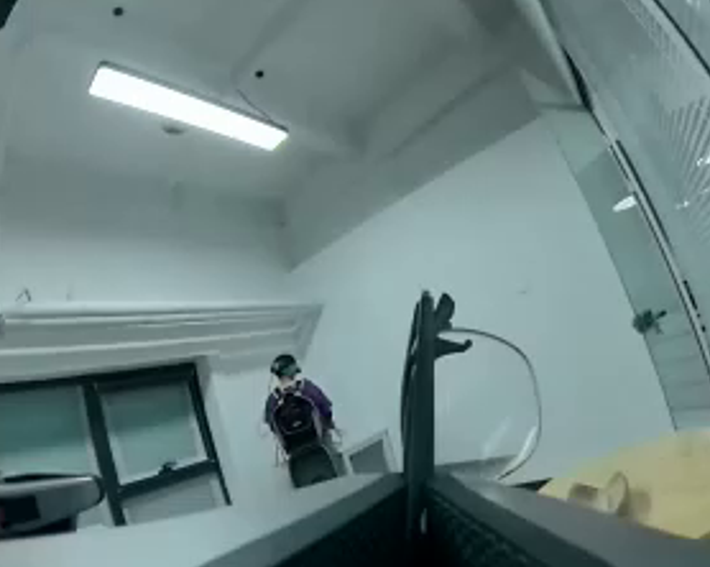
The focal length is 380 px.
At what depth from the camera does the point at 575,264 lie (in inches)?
87.83

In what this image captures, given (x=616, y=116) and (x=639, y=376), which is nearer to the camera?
(x=616, y=116)

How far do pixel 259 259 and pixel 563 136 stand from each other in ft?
9.936

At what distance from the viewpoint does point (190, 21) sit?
205.1 cm

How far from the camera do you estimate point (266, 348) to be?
3679 mm

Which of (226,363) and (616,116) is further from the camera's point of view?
(226,363)

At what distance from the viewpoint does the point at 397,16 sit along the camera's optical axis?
94.67 inches

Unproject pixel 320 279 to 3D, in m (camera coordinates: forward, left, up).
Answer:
(3.747, 0.335, 0.038)

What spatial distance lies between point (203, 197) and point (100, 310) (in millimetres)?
1594

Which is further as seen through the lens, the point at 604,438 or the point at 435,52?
the point at 435,52

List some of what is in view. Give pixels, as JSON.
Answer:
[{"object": "glasses", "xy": [425, 371]}]

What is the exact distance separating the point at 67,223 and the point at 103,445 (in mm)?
1686

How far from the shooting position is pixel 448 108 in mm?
2873

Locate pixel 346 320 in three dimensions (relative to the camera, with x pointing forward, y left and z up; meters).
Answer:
(3.520, 0.085, -0.338)

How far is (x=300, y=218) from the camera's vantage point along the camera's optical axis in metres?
3.983

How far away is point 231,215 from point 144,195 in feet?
2.826

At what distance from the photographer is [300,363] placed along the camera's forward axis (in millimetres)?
3900

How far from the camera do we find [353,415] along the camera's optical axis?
3450 mm
